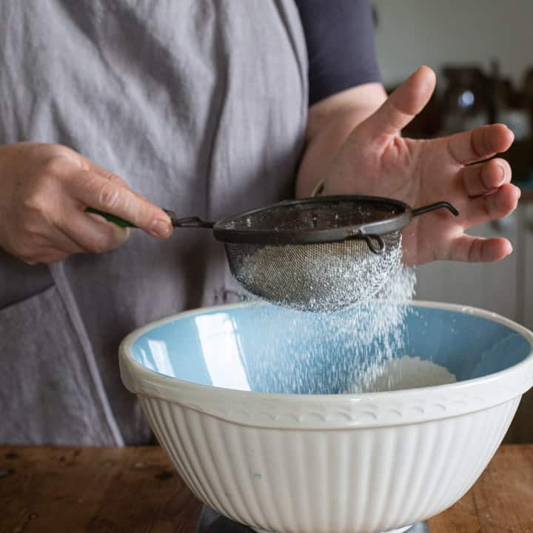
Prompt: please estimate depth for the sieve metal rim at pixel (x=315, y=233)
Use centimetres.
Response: 73.7 cm

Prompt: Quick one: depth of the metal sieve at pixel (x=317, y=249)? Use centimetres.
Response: 76.1 cm

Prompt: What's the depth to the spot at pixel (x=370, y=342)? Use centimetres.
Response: 81.3 cm

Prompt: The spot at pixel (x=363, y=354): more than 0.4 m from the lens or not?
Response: yes

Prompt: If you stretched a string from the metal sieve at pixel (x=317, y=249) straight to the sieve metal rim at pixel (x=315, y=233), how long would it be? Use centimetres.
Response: 2.6 cm

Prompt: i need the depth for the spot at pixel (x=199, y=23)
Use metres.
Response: 0.911 m

